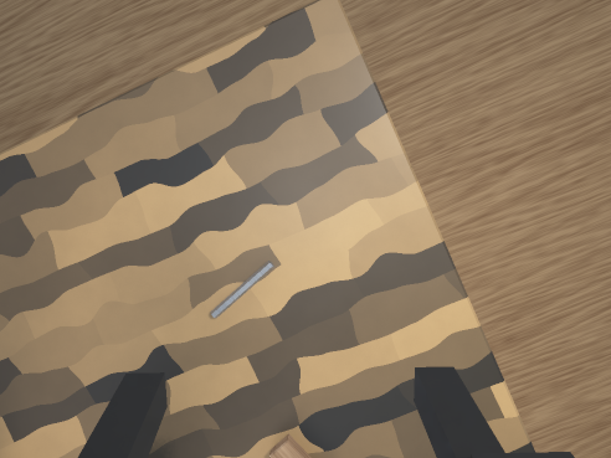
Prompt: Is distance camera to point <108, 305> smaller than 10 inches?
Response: no

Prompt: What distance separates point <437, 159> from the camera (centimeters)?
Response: Somewhere near 119.4 centimeters.

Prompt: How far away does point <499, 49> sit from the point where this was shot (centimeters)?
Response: Close to 115.2 centimeters.

